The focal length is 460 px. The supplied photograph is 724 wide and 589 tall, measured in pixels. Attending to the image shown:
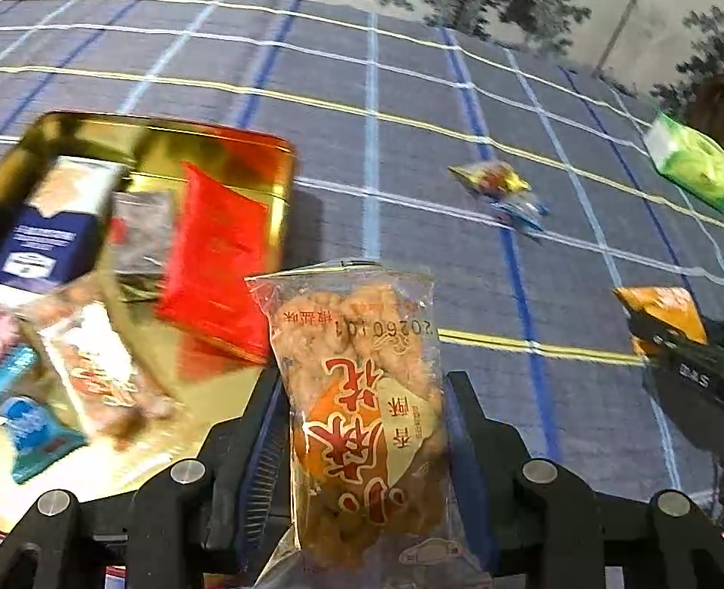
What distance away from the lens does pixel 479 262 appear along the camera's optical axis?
1.014ft

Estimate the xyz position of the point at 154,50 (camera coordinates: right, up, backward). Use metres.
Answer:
(-0.209, 0.240, -0.383)

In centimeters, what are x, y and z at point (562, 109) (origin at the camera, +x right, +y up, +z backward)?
(25.3, 22.9, -51.1)

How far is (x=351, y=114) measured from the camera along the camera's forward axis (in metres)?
0.381

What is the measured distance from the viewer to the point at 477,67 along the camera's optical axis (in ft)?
1.695

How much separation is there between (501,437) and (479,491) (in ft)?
0.051

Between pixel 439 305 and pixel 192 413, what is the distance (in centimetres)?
15.5

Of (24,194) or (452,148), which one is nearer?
(24,194)

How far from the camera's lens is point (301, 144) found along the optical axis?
33.9 centimetres

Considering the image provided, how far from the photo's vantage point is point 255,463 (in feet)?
0.275

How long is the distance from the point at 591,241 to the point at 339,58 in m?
0.312

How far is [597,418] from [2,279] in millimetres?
352

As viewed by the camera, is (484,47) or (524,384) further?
(484,47)

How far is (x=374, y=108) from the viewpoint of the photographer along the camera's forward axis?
39.6cm

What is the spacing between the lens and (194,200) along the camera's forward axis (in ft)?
0.755

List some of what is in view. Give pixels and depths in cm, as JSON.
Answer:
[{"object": "orange packet", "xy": [659, 308], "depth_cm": 28.4}]

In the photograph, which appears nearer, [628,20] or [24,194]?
[24,194]

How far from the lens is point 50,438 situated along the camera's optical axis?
0.159 metres
